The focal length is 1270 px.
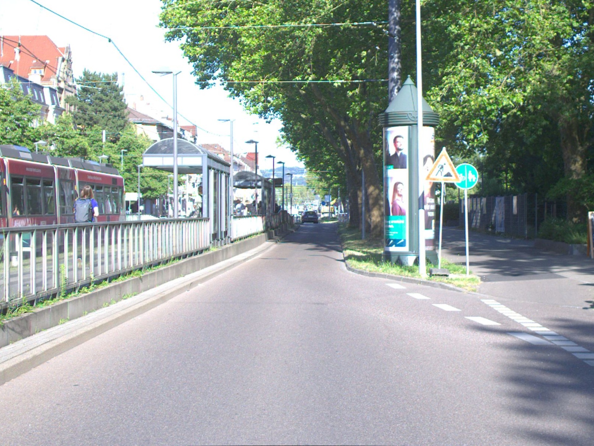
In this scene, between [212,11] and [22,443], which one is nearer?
[22,443]

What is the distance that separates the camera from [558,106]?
44881 mm

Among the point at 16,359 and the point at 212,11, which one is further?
the point at 212,11

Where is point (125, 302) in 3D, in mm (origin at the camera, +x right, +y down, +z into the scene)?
(-2618, 1203, 19408)

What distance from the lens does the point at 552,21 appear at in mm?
36672

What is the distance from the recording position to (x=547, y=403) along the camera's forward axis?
36.6ft

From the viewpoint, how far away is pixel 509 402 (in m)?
11.2

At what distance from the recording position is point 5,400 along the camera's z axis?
35.6 ft

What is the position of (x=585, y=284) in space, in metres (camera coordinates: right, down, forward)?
(6.33, 1.34, 27.97)

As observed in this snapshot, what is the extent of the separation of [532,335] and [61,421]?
30.0ft

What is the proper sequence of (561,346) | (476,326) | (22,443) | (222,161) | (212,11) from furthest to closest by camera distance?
(212,11) → (222,161) → (476,326) → (561,346) → (22,443)

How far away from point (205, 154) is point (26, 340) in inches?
1170

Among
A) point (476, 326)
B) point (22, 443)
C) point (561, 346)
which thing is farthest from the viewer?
point (476, 326)

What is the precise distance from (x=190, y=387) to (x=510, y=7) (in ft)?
101

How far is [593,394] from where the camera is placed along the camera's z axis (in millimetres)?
11621

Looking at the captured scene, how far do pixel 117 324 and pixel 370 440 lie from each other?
8.57 metres

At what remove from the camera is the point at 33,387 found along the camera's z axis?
11.8m

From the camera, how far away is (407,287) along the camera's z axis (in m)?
29.0

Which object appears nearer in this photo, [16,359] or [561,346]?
[16,359]

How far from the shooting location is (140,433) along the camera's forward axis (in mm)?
9408

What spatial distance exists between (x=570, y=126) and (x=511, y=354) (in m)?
30.0

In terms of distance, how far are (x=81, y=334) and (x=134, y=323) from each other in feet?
6.68

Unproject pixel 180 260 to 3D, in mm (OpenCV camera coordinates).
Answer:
(-2476, 800, 27087)
